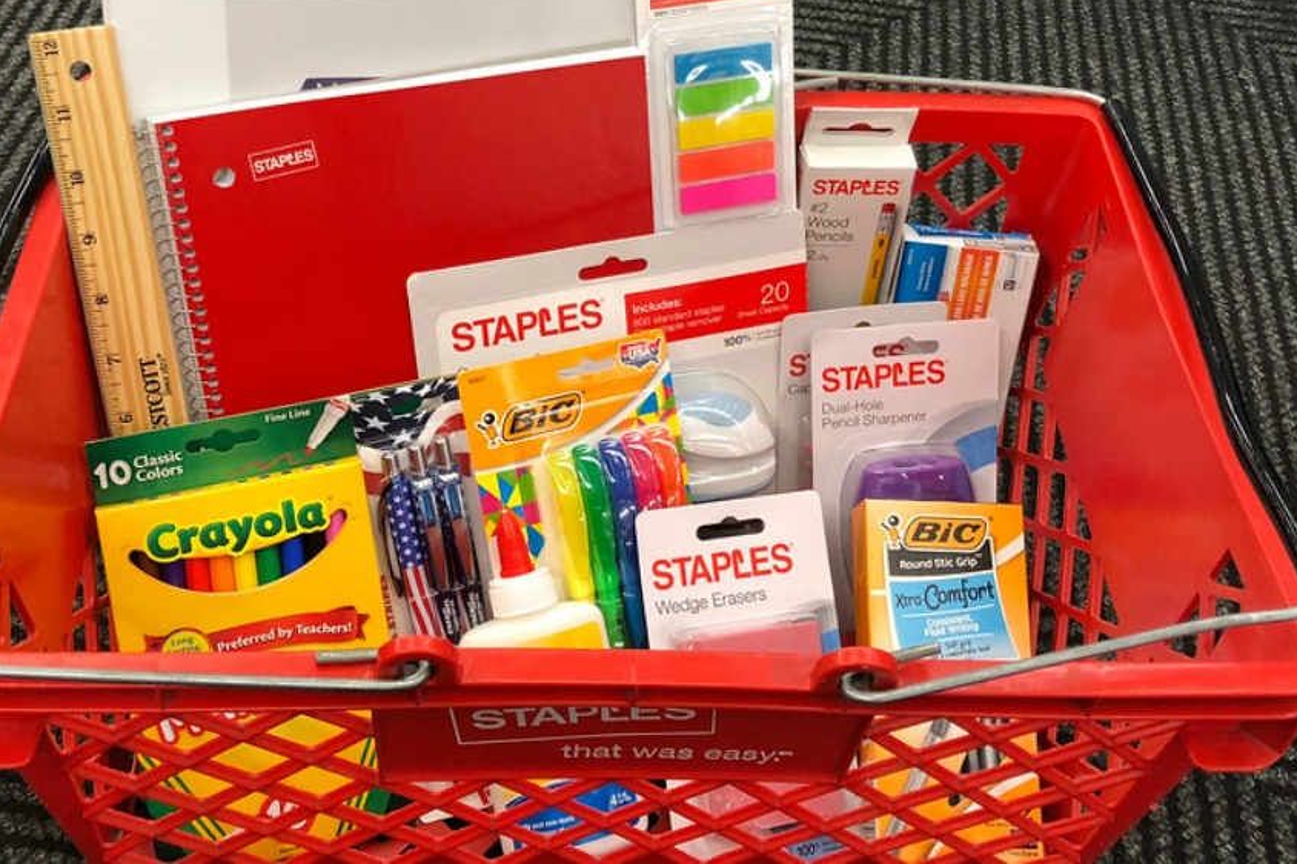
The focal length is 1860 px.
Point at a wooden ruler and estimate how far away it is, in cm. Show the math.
Position in the image: (108, 226)
Endpoints: (68, 31), (149, 429)
Apparent size = sqrt((149 - 68)**2 + (429 - 31)**2) = 406 px
Real size ~ 17.0 cm
Depth = focal length * real size / apparent size = 1860 * 17.0 / 406 = 77.9 cm
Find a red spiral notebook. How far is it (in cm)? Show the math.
Position in the image: (381, 211)
Endpoints: (171, 295), (643, 105)
Apparent size = sqrt((643 - 171)**2 + (295 - 105)**2) = 509 px
Real size ~ 22.1 cm
Depth = focal length * real size / apparent size = 1860 * 22.1 / 509 = 80.8 cm
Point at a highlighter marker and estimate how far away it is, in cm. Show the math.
Position in the image: (624, 535)
Endpoints: (613, 438), (640, 646)
Apparent size = sqrt((640 - 613)**2 + (646 - 438)**2) = 210 px
Real size ~ 9.0 cm
Depth = focal length * real size / apparent size = 1860 * 9.0 / 210 = 79.7 cm
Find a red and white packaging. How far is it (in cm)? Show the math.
Position in the image: (638, 295)
Endpoints: (409, 289), (778, 345)
Apparent size = sqrt((778 - 409)**2 + (345 - 289)**2) = 373 px
Real size ~ 16.7 cm
Depth = focal length * real size / apparent size = 1860 * 16.7 / 373 = 83.3 cm
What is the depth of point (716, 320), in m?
0.844
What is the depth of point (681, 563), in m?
0.774
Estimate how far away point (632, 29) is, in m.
0.805
